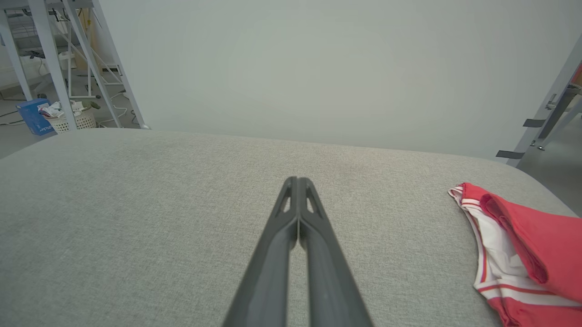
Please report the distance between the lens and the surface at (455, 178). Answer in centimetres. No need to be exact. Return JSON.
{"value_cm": 36}

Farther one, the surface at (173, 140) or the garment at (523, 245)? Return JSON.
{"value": "surface at (173, 140)"}

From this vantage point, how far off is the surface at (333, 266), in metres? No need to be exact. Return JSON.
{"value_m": 0.06}

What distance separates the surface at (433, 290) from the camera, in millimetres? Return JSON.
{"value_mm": 208}

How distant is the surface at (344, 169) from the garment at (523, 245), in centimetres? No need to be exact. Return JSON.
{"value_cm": 23}

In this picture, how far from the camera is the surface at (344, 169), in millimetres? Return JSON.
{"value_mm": 377}

